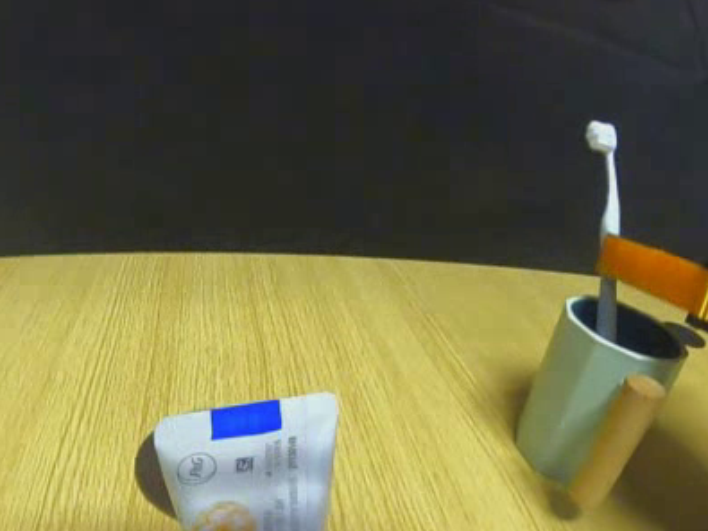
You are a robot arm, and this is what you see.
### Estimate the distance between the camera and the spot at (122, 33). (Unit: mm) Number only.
513

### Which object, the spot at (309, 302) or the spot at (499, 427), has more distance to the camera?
spot at (309, 302)

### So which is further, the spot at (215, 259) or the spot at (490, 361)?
spot at (215, 259)

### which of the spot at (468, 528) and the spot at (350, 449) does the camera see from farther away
spot at (350, 449)

